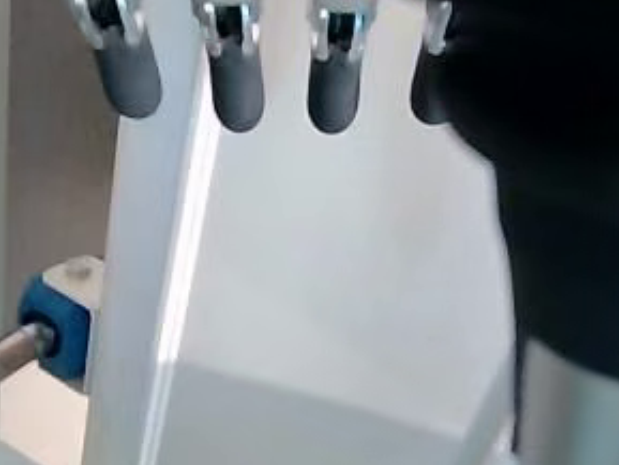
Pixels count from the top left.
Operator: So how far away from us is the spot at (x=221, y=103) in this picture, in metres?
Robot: 0.187 metres
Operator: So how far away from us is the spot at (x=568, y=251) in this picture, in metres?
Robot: 0.061 metres
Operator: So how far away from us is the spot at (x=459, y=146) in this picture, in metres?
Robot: 0.181 metres
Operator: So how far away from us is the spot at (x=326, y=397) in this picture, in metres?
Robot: 0.214 metres
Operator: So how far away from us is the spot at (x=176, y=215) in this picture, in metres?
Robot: 0.227 metres
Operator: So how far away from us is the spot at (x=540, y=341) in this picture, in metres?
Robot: 0.069 metres
